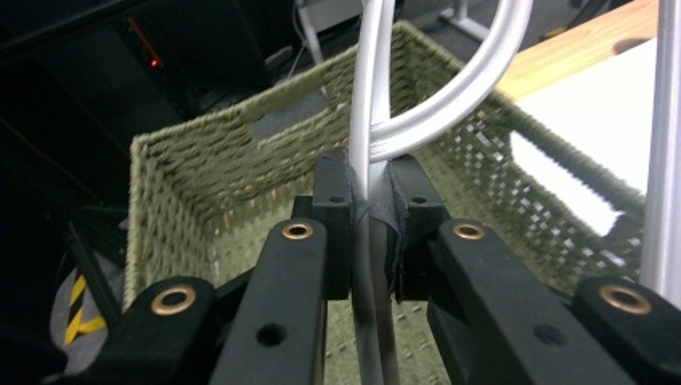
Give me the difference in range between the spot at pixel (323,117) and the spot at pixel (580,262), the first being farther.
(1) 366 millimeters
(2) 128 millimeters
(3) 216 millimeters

2

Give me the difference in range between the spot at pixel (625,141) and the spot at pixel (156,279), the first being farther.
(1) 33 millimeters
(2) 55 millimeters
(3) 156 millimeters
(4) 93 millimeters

4

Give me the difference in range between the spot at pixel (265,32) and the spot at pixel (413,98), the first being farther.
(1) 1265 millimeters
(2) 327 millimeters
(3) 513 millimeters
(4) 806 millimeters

1

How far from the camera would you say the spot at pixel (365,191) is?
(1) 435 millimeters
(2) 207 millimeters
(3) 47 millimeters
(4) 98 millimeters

4

